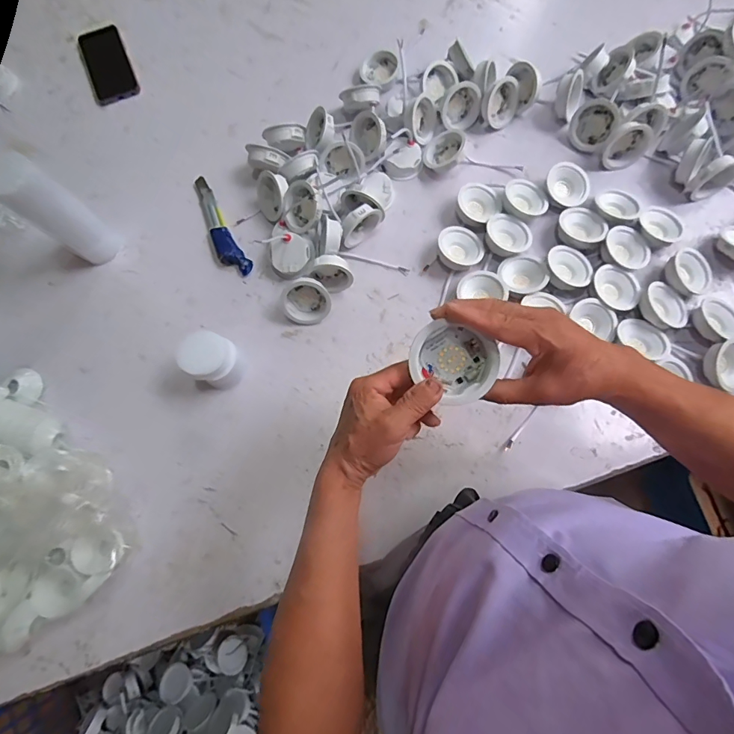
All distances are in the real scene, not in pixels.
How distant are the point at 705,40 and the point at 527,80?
1.099 ft

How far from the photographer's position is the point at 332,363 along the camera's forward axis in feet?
2.089

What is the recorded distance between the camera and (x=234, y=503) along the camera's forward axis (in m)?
0.586

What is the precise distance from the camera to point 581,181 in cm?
68.7

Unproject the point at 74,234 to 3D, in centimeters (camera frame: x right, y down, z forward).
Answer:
(-42.8, -19.4, 62.3)

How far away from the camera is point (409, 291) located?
26.31 inches

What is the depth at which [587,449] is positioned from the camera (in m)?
0.595

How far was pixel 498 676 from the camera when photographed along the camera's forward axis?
0.226 metres

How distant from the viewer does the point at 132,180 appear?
0.731m

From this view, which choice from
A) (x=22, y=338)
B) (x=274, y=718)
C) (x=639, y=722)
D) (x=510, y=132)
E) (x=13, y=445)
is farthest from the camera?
(x=510, y=132)

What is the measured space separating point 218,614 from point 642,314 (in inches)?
28.25

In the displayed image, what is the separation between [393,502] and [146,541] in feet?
1.103

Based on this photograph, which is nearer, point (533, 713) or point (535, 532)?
point (533, 713)

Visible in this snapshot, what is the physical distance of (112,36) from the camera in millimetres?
821

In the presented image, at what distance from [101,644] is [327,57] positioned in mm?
1008

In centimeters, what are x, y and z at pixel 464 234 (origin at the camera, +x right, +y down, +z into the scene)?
(15.3, -20.8, 66.8)

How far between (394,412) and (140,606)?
1.525 feet

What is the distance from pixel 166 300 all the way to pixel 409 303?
0.382m

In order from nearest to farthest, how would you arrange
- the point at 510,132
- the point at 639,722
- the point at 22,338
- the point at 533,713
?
1. the point at 639,722
2. the point at 533,713
3. the point at 22,338
4. the point at 510,132

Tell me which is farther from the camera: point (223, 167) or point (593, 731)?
point (223, 167)

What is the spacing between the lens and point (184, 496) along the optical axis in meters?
0.589

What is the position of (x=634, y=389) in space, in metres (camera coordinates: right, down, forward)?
(0.209, 0.018, 0.333)

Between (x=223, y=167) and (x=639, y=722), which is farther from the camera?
(x=223, y=167)
